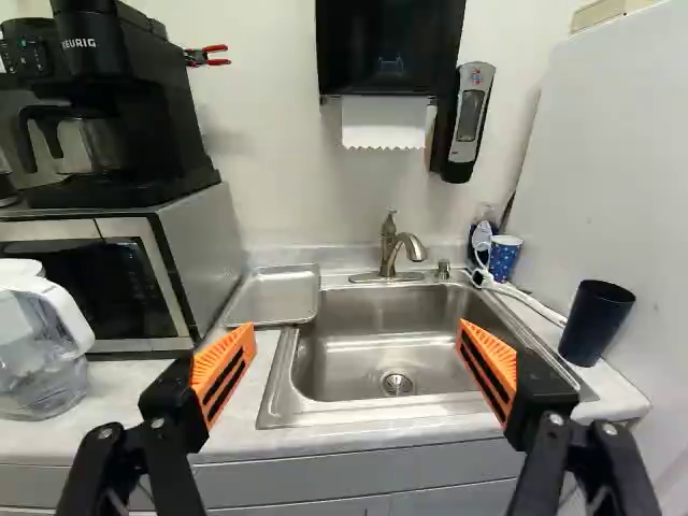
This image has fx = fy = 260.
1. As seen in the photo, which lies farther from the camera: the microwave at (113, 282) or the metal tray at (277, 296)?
metal tray
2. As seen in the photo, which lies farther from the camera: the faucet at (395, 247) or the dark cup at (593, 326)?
faucet
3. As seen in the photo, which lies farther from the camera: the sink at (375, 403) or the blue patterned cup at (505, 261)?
blue patterned cup
